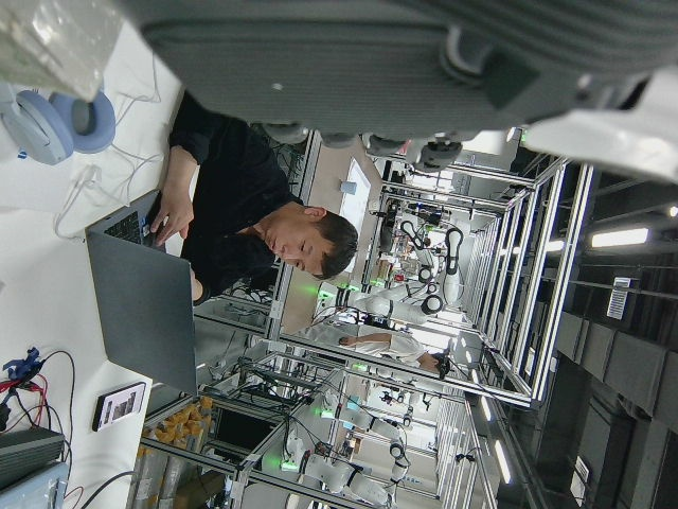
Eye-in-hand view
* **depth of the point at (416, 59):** 8 cm
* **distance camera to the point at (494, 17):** 7 cm
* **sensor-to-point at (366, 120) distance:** 10 cm
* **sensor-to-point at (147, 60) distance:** 92 cm
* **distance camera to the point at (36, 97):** 62 cm
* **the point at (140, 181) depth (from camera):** 96 cm
